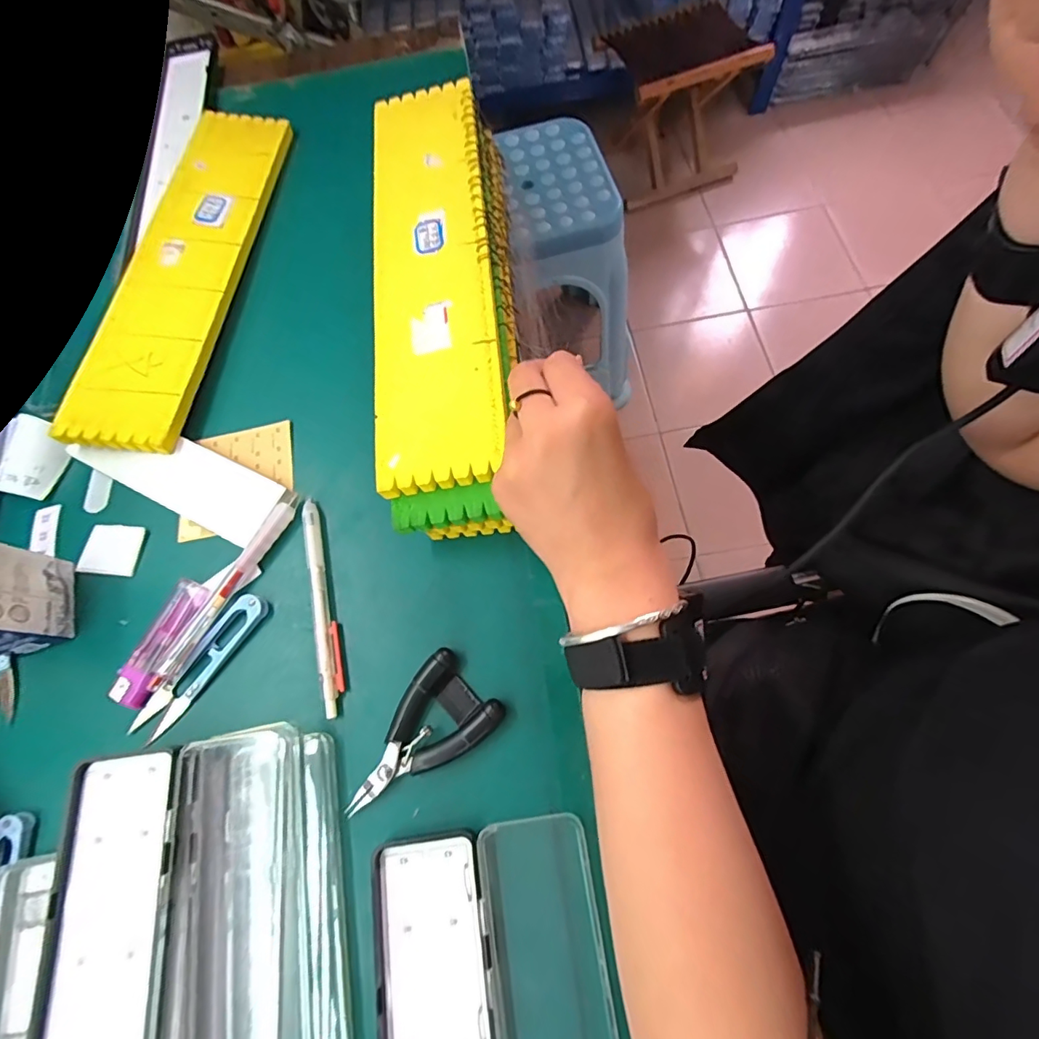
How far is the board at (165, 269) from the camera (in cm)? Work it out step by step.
Edges: (260, 116), (101, 448)
Physical span parallel to the image plane ≈ 30.0 cm
Span in the image = √((260 − 101)² + (448 − 116)²) = 368 px
Focal length ≈ 500 px
Depth = focal length × physical span ÷ span in the image = 500 × 30.0 ÷ 368 = 40.8 cm
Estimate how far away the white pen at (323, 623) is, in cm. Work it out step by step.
Edges: (309, 498), (336, 716)
Physical span parallel to the image plane ≈ 14.0 cm
Span in the image = √((336 − 309)² + (716 − 498)²) = 220 px
Depth = focal length × physical span ÷ span in the image = 500 × 14.0 ÷ 220 = 31.8 cm
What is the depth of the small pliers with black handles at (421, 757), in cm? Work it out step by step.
Edges: (344, 814), (474, 691)
Physical span parallel to the image plane ≈ 10.0 cm
Span in the image = √((474 − 344)² + (814 − 691)²) = 179 px
Depth = focal length × physical span ÷ span in the image = 500 × 10.0 ÷ 179 = 27.9 cm
